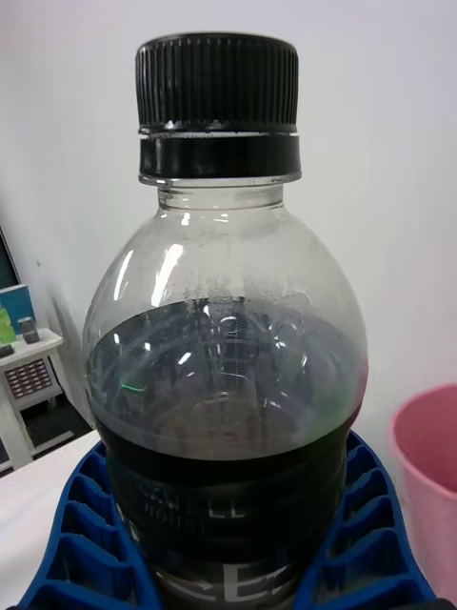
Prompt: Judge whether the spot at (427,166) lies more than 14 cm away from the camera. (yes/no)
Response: yes

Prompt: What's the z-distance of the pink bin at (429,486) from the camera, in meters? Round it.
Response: Approximately 0.24 m.

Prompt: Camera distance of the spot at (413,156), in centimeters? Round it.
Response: About 34 cm from the camera.

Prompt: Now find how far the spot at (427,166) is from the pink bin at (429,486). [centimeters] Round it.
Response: My estimate is 27 cm.

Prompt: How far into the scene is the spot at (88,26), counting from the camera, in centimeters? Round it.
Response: 74 cm.

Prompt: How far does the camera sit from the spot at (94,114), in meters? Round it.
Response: It's 0.86 m away.

